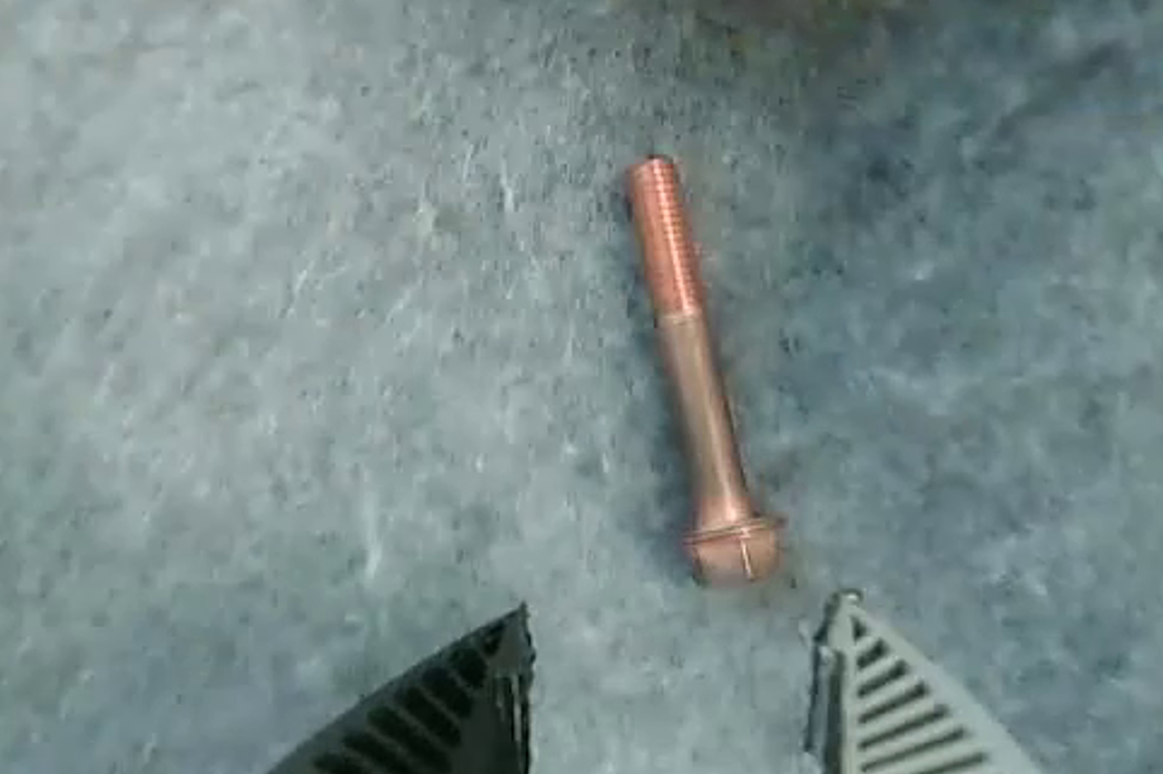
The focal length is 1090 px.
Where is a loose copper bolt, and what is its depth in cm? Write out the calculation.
Pixel: (698, 384)
Edges: (656, 156), (741, 582)
Apparent size = sqrt((741 - 656)**2 + (582 - 156)**2) = 434 px
Real size ~ 7.6 cm
Distance = focal length * real size / apparent size = 1090 * 7.6 / 434 = 19.1 cm
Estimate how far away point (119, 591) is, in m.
0.214
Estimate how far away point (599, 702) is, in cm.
19.8
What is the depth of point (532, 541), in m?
0.200
